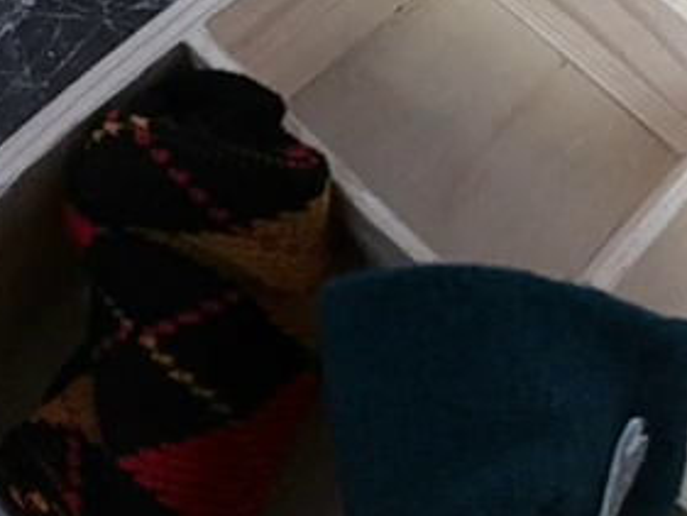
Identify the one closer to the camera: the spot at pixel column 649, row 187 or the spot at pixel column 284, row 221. the spot at pixel column 284, row 221
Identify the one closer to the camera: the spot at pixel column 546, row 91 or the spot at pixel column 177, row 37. the spot at pixel column 177, row 37
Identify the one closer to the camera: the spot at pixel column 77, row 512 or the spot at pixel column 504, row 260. the spot at pixel column 77, row 512
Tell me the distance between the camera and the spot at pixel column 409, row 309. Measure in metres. 0.090 m
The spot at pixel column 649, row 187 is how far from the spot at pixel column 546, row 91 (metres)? 0.032 m
